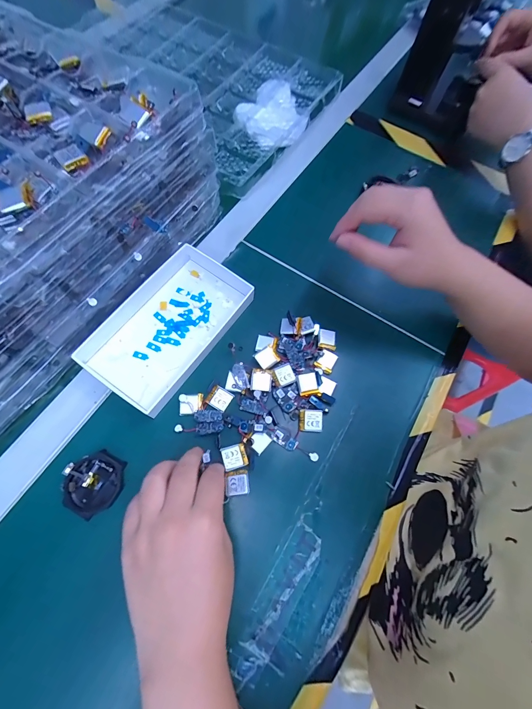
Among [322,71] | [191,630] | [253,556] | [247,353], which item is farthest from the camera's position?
[322,71]

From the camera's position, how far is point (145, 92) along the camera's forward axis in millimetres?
303

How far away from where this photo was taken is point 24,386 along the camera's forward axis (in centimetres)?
29.8

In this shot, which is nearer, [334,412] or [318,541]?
[318,541]

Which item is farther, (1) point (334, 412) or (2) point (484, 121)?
(2) point (484, 121)

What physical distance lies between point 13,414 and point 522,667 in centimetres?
42.2

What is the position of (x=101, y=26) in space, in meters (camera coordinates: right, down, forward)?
(-0.284, -0.564, 0.535)

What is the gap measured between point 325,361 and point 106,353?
0.236 m

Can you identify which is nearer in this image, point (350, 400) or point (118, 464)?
point (118, 464)

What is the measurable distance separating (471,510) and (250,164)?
0.473m

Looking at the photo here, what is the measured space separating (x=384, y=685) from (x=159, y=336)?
1.210 feet

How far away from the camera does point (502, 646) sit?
0.182 meters

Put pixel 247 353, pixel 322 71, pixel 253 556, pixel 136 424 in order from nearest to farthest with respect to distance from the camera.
pixel 253 556 → pixel 136 424 → pixel 247 353 → pixel 322 71

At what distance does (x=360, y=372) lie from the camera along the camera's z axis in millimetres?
348

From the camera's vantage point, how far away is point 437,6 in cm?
41.2

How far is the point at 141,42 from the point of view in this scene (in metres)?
0.538

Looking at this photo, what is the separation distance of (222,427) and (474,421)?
0.341 meters

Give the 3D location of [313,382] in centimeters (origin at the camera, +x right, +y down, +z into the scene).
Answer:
(4.9, 3.0, 32.7)

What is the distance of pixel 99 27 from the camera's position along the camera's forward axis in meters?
0.534

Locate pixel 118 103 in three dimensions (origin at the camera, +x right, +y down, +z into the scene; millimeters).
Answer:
(-132, -225, 278)

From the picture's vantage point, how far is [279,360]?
0.336 metres

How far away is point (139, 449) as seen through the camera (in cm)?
30.1

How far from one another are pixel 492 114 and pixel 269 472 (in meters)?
0.581
